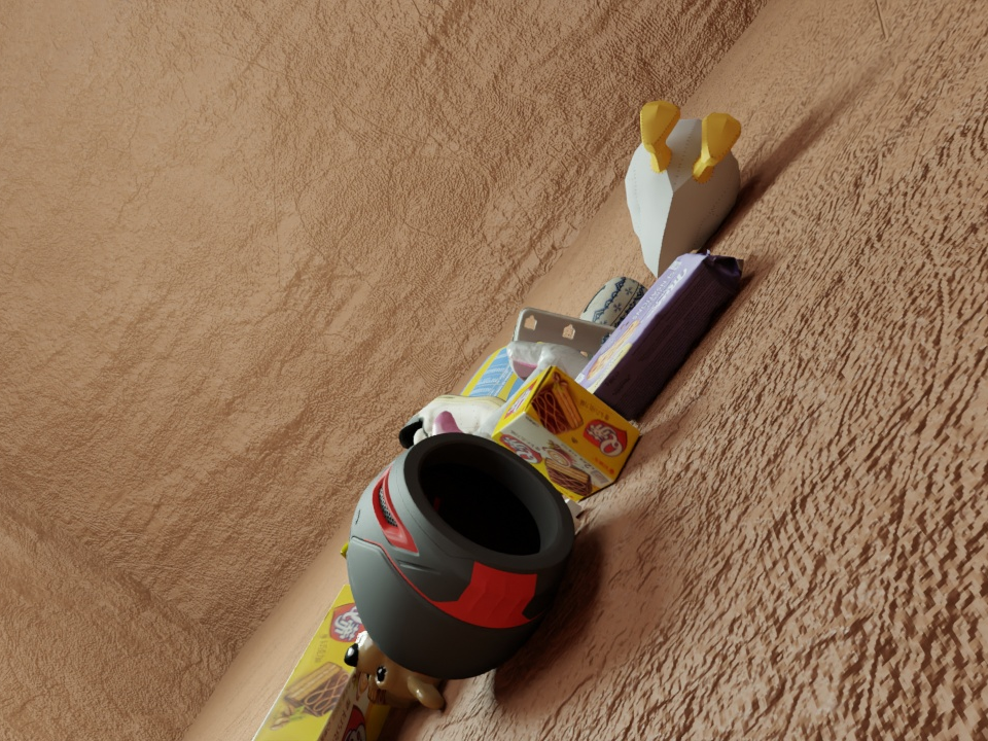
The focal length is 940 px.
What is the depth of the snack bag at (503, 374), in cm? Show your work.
Edge pixels: (461, 395), (579, 353)
Real span ≈ 18.0 cm
Span in pixels = sqrt((579 - 461)^2 + (395 - 353)^2) = 125 px
Depth = focal length * real span / span in pixels = 940 * 18.0 / 125 = 135.4 cm
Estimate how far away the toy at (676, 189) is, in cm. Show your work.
Edge pixels: (688, 118), (657, 277)
Real span ≈ 20.9 cm
Span in pixels = sqrt((688 - 657)^2 + (277 - 118)^2) = 162 px
Depth = focal length * real span / span in pixels = 940 * 20.9 / 162 = 121.3 cm
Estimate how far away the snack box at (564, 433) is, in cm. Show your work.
Edge pixels: (510, 399), (616, 480)
Real span ≈ 12.3 cm
Span in pixels = sqrt((616 - 510)^2 + (480 - 399)^2) = 133 px
Depth = focal length * real span / span in pixels = 940 * 12.3 / 133 = 86.9 cm
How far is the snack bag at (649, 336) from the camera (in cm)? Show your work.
Edge pixels: (722, 255), (605, 403)
Real span ≈ 18.6 cm
Span in pixels = sqrt((722 - 605)^2 + (403 - 255)^2) = 189 px
Depth = focal length * real span / span in pixels = 940 * 18.6 / 189 = 92.5 cm
